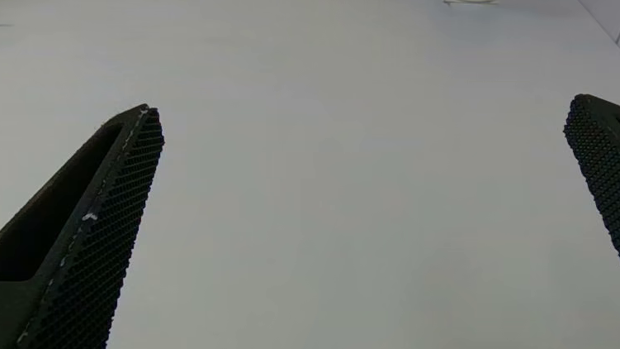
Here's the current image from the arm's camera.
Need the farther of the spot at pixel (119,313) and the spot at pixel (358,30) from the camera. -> The spot at pixel (358,30).
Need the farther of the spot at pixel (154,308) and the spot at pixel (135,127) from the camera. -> The spot at pixel (154,308).
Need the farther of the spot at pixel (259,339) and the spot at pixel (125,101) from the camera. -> The spot at pixel (125,101).
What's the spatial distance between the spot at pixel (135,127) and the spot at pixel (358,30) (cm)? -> Around 35.7 cm.
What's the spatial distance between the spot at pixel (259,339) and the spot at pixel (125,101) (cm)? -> Around 20.3 cm.
